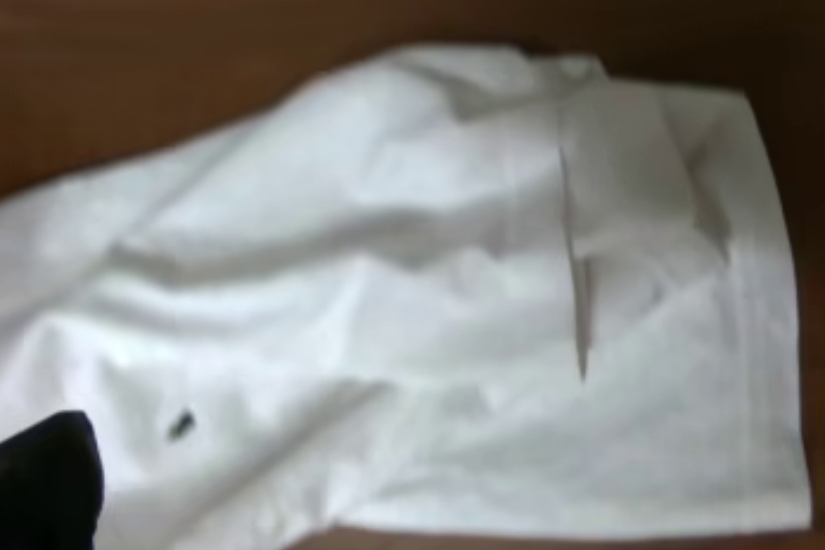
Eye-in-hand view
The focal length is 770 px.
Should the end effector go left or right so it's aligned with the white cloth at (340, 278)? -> left
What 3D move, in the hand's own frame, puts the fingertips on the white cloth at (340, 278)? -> left by 1.7 inches; down by 2.2 inches; forward by 5.5 inches
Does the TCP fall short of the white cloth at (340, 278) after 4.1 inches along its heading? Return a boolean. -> true
